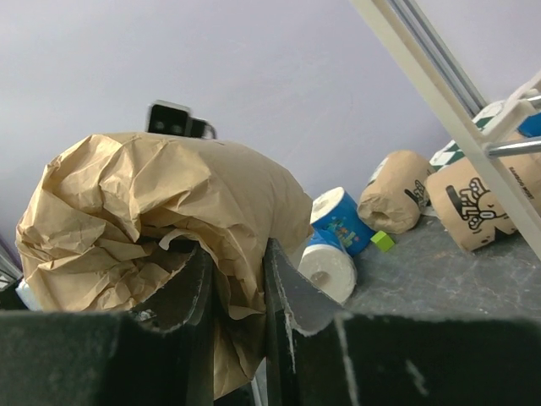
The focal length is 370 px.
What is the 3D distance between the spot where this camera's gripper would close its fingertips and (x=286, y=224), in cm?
2.1

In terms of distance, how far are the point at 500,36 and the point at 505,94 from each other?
5.43 inches

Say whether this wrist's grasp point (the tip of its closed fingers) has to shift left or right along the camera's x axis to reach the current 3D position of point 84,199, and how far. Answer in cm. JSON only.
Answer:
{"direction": "left", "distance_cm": 5.1}

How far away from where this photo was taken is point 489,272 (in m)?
0.45

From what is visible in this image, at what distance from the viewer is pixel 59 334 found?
0.103 ft

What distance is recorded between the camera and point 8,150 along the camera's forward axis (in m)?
0.73

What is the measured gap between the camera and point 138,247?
0.422 ft

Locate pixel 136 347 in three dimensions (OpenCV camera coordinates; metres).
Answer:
(-0.013, 0.014, 0.035)

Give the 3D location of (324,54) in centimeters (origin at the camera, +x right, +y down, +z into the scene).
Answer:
(11.6, -32.6, 81.0)

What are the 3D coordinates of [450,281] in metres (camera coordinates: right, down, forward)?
(0.227, 0.099, 0.475)

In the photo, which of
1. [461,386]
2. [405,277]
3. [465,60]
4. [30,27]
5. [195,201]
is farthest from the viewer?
[465,60]

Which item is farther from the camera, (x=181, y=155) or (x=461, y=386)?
(x=181, y=155)

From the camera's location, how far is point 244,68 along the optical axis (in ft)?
2.58

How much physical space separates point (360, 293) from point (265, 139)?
0.40 m

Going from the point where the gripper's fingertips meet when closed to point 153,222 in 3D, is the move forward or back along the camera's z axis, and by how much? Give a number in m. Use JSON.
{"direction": "back", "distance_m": 0.027}

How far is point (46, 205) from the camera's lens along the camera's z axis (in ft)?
0.39

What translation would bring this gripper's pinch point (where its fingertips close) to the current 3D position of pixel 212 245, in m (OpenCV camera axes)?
(-0.008, -0.004, -0.029)

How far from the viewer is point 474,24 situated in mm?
724

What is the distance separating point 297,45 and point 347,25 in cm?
11.8

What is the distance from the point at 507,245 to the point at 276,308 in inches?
18.62

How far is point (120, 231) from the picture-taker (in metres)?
0.13

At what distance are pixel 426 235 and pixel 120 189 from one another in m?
0.56

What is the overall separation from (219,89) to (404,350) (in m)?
0.80

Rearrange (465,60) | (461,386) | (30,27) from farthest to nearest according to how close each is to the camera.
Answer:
(465,60) > (30,27) > (461,386)

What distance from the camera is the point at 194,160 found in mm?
119

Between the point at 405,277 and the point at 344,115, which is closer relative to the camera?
the point at 405,277
